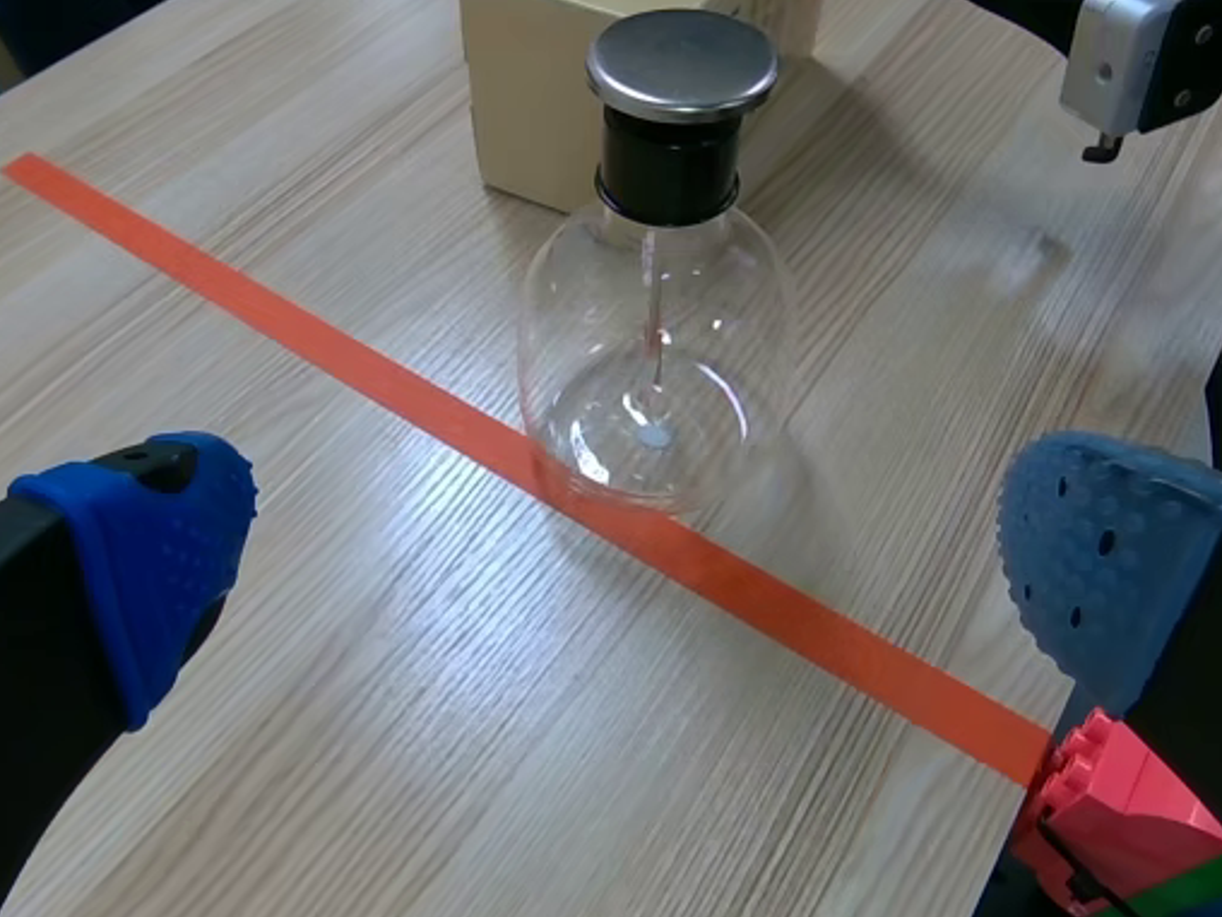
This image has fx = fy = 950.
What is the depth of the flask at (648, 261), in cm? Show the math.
Physical size: about 7.8 cm
Endpoints: (532, 261), (778, 261)
Size in the image = 778 - 532 = 246 px
Depth = focal length * physical size / size in the image = 950 * 7.8 / 246 = 30.1 cm
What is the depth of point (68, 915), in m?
0.268
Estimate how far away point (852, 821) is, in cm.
27.0
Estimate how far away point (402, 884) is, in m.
0.267
